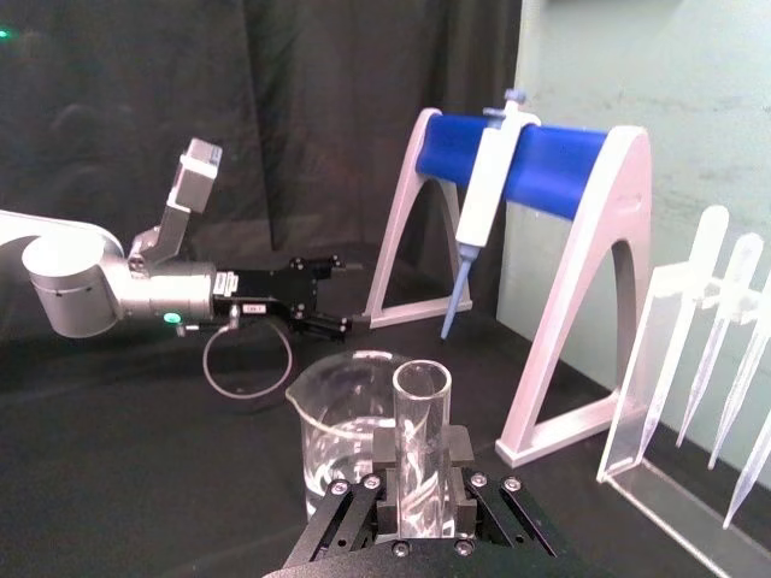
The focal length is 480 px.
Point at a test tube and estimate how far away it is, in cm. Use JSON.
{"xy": [422, 379], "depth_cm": 14.3}
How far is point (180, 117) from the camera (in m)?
0.745
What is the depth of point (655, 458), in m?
0.422
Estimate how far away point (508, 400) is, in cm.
50.2
